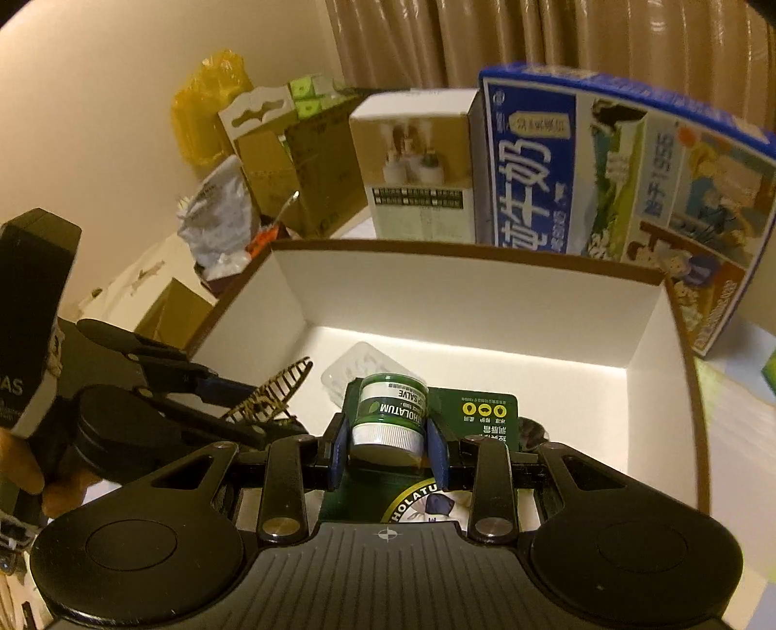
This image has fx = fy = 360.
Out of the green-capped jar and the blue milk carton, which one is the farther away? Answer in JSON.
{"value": "blue milk carton"}
